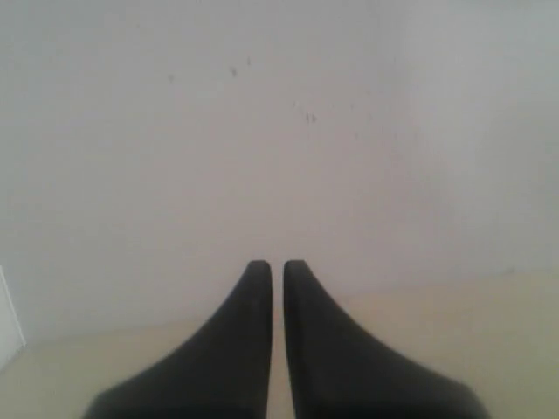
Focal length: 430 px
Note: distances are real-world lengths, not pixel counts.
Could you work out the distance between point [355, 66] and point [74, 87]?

That's roughly 0.367 metres.

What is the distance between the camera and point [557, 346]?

It's about 0.528 metres away.

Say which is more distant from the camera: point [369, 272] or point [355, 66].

Point [369, 272], by depth.

